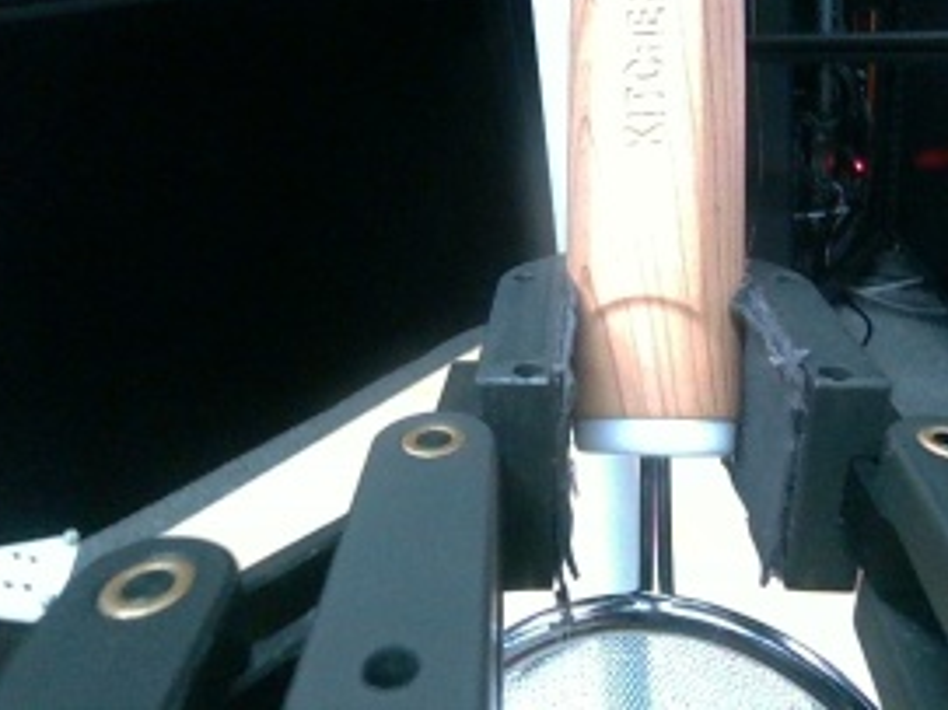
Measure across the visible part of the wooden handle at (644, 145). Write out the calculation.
Real size ≈ 2.3 cm
Edges: (571, 145), (743, 145)
Size in the image = 743 - 571 = 172 px
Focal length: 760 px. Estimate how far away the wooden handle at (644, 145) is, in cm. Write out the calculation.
Distance = focal length * real size / size in the image = 760 * 2.3 / 172 = 10.2 cm
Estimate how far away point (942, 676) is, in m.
0.062
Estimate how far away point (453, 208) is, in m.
1.363
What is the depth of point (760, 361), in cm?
8.7
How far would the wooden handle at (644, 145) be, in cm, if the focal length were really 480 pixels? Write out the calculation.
Distance = focal length * real size / size in the image = 480 * 2.3 / 172 = 6.4 cm
